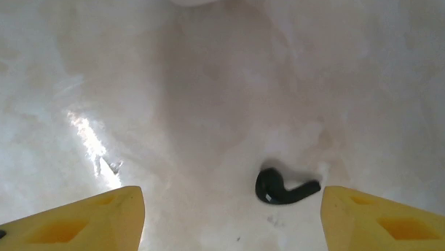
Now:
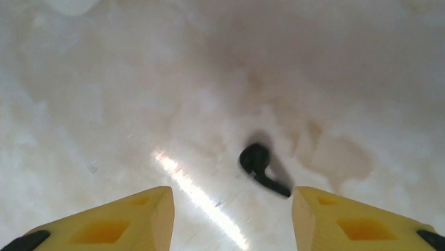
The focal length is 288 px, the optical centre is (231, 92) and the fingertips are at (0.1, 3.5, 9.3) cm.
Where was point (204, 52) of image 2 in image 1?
[291, 94]
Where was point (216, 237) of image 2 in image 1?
out of view
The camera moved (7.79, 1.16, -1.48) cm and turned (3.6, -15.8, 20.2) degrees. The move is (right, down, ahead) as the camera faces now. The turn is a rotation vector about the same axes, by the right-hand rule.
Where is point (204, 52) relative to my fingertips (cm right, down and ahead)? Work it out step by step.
Same point in image 1: (291, 94)
Lens distortion: small
Corrected for the turn = (291, 94) rotated by (-3.6, 15.8, -20.2) degrees = (379, 75)
Disparity in x = 379 - 204 = 175 px
Pixels from centre = 379 - 231 = 148 px
Depth = (focal length * move right - pixels from centre * move ahead) / disparity = (288 * 7.79 - 148 * (-1.48)) / 175 = (2243.52 - (-219.04)) / 175 = 2462.56 / 175 = 14.1 cm
Right of the camera = (x - centre x) * depth / focal length = (204 - 231) * 14.1 / 288 = -1.3 cm
Down from the camera = (y - centre y) * depth / focal length = (52 - 92) * 14.1 / 288 = -2.0 cm
From the fingertips = (right, down, depth) - fingertips = (-1.3, -2.0, 14.1) - (0.1, 3.5, 9.3) = (-1.4, -5.5, 4.8) cm
If I closed now, would that point be between the fingertips? no
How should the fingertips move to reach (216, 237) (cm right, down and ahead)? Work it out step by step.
Same point in image 1: out of view, so can't triangulate
Depth ≈ 15.4 cm
Right of the camera = (x - centre x) * depth / focal length = (216 - 231) * 15.4 / 288 = -0.8 cm
Down from the camera = (y - centre y) * depth / focal length = (237 - 92) * 15.4 / 288 = 7.8 cm
From the fingertips = (right, down, depth) - fingertips = (-0.8, 7.8, 15.4) - (0.1, 3.5, 9.3) = (-0.9, 4.3, 6.1) cm
If I closed now, would that point be between the fingertips? no
